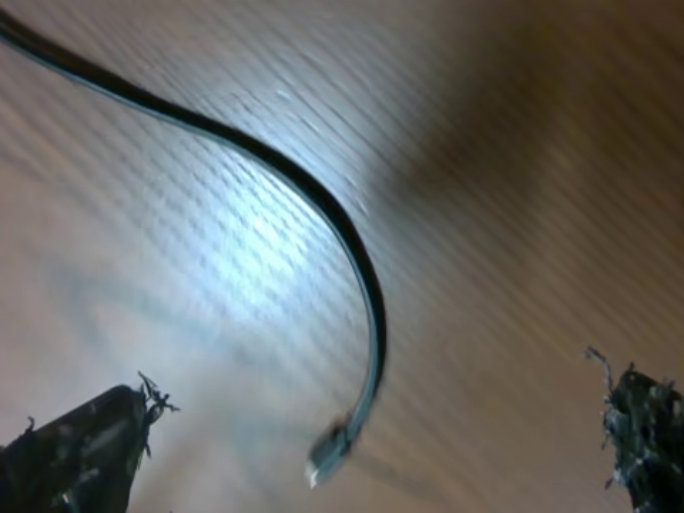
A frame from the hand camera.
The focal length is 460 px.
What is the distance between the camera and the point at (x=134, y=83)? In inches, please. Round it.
Somewhere near 6in.
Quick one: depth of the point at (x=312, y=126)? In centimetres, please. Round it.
It's roughly 14cm from the lens.
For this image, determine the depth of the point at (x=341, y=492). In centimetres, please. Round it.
20cm.
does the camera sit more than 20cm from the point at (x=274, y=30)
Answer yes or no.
no
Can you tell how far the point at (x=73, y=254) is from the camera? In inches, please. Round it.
I'd say 7in.
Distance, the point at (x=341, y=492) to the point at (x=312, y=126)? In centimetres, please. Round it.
It's about 16cm.
